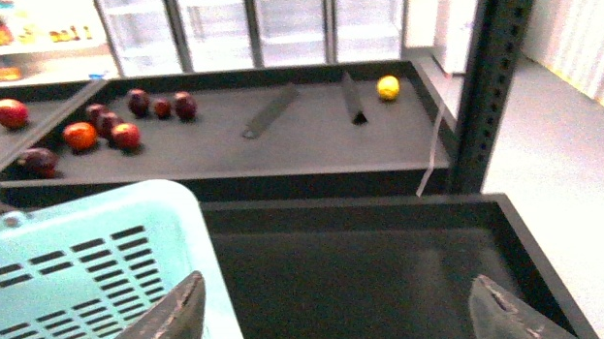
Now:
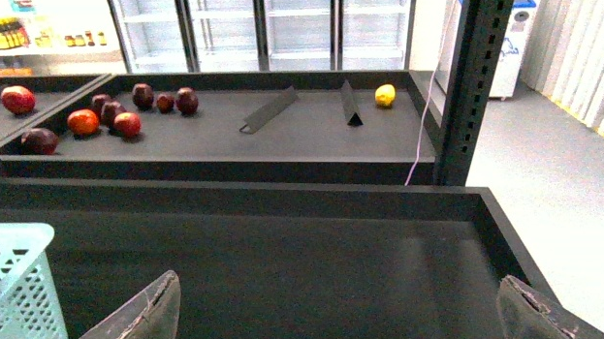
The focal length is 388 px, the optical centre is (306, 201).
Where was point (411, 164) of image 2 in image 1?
[424, 170]
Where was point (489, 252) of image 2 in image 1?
[510, 263]
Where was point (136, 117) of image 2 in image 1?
[134, 128]
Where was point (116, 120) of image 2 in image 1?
[115, 133]
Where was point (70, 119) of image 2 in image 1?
[66, 134]
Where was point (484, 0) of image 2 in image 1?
[502, 7]
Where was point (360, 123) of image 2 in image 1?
[365, 120]
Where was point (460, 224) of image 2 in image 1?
[479, 232]
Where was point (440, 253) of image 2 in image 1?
[461, 266]
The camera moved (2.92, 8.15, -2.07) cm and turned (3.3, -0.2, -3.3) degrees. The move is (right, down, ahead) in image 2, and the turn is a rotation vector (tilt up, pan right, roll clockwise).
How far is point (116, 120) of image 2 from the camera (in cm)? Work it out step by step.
Same point in image 1: (115, 133)
Lens distortion: small
Without the rotation = (115, 133) rotated by (-3.3, 0.2, 3.3) degrees = (122, 145)
Disparity in y = 145 - 120 = 25 px
Pixels from centre = 145 - 201 = -56 px
Depth = (focal length · move down - pixels from centre · move ahead) / disparity = (388 · 8.15 - (-56) · (-2.07)) / 25 = (3162.2 - 115.92) / 25 = 3046.28 / 25 = 121.9 cm
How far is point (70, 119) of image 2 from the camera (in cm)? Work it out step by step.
Same point in image 1: (66, 134)
Lens distortion: small
Without the rotation = (66, 134) rotated by (-3.3, 0.2, 3.3) degrees = (74, 143)
Disparity in y = 143 - 119 = 24 px
Pixels from centre = 143 - 201 = -58 px
Depth = (focal length · move down - pixels from centre · move ahead) / disparity = (388 · 8.15 - (-58) · (-2.07)) / 24 = (3162.2 - 120.06) / 24 = 3042.14 / 24 = 126.8 cm
